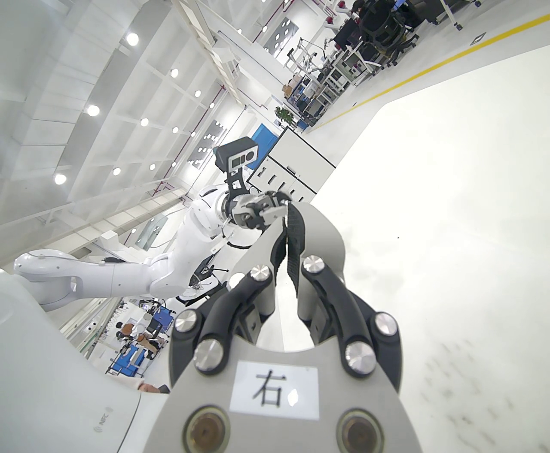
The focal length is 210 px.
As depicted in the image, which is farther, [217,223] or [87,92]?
[87,92]

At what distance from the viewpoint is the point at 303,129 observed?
5721 mm

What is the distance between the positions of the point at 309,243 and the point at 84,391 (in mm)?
456

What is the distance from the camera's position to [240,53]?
15.155 feet

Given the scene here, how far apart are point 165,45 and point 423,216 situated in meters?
4.888

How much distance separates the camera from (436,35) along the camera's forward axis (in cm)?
259.5

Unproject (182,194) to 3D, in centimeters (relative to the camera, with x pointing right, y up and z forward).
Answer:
(-273.8, 65.9, 608.3)

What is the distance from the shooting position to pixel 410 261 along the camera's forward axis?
24.5 centimetres

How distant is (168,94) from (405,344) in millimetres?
5508

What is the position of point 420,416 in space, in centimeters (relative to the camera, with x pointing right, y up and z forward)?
(11.8, -16.3, 15.1)

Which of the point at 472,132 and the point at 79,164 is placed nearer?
the point at 472,132

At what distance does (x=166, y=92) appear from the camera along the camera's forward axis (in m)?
4.238

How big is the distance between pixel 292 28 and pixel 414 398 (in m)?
7.410

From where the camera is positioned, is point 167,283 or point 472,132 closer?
point 472,132

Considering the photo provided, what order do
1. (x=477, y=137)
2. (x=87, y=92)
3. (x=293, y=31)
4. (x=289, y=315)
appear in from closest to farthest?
(x=477, y=137) → (x=289, y=315) → (x=87, y=92) → (x=293, y=31)

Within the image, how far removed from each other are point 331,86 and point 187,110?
148.54 inches

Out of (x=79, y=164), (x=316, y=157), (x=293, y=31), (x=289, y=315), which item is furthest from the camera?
(x=293, y=31)

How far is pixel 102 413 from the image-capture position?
0.911ft

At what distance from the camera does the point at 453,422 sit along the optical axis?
0.130 m

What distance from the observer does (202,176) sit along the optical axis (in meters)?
5.877

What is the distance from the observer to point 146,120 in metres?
4.221

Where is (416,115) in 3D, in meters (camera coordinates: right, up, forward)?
(0.289, 0.207, 0.406)

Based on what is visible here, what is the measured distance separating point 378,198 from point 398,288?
18.3cm
